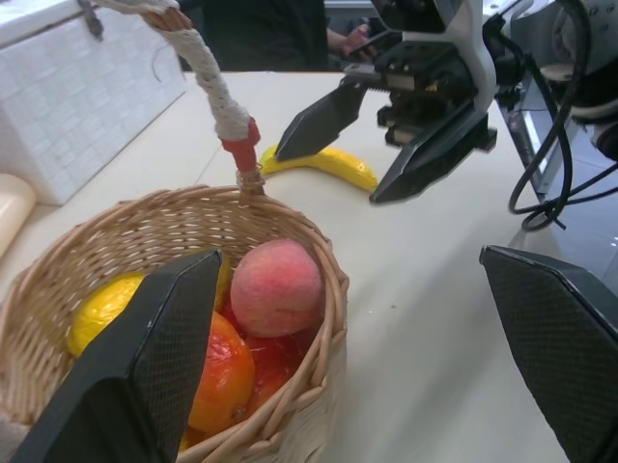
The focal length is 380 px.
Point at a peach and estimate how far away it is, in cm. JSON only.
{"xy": [277, 286], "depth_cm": 21.0}
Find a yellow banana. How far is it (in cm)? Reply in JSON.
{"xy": [333, 161], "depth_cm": 44.1}
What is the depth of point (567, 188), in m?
0.328
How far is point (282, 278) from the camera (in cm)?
21.1
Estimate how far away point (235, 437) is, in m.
0.147
